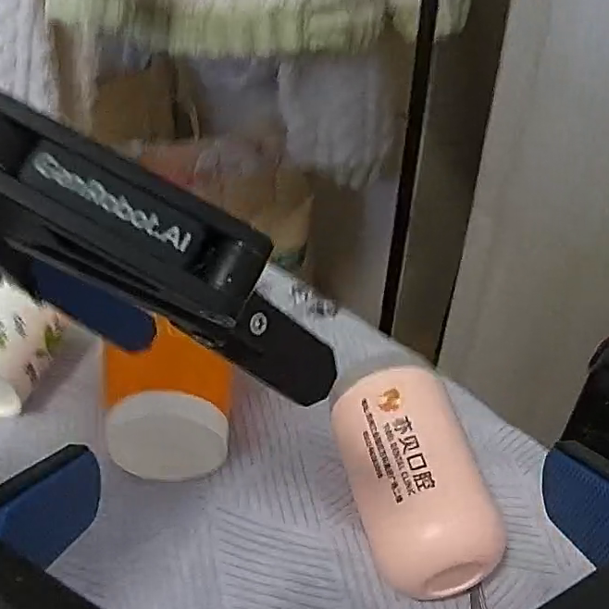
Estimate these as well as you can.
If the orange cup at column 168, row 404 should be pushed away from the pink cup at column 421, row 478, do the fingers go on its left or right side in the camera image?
right
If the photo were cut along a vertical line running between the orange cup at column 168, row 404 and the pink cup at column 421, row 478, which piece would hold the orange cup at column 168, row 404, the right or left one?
left
